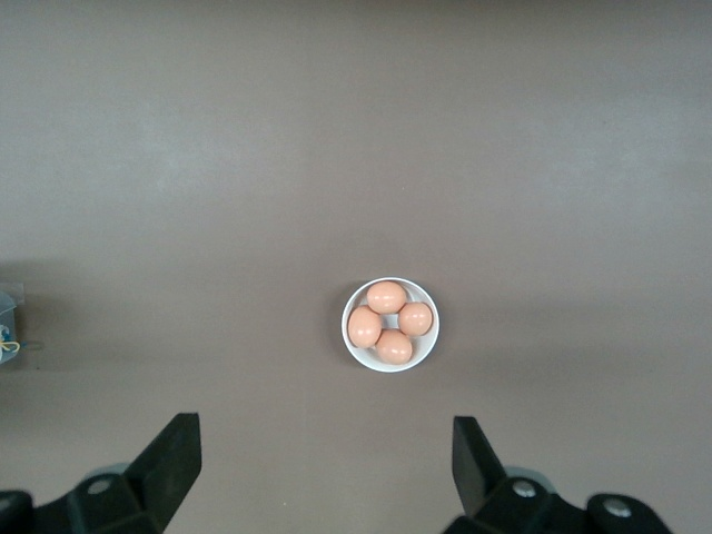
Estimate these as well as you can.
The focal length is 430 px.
the point at column 35, row 356 depth value	58.3 cm
distance camera to the point at column 383, row 356	54.5 cm
viewer distance to the point at column 574, row 332	58.2 cm
